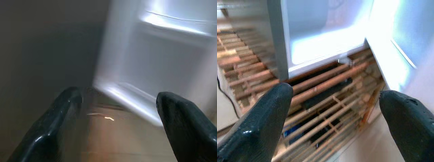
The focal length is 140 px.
Q: Which one is deeper in the image, pixel (302, 90) or pixel (316, 116)? Answer in a sentence.
A: It's pixel (316, 116).
Q: Does the gap between the lens and the rack at (329, 112) exceed 110 centimetres? Return a boolean.
A: False
Q: Give me the depth of pixel (339, 105). [cm] Answer in a sentence.
A: That's 50.2 centimetres.
Q: Identify whichever of pixel (256, 113) and pixel (233, 85) lies farther from the camera. Tell me briefly.
A: Pixel (233, 85), by depth.
Q: Give the depth of pixel (283, 98) relative to the camera. [cm] Answer in a sentence.
A: Pixel (283, 98) sits about 8.3 centimetres away.
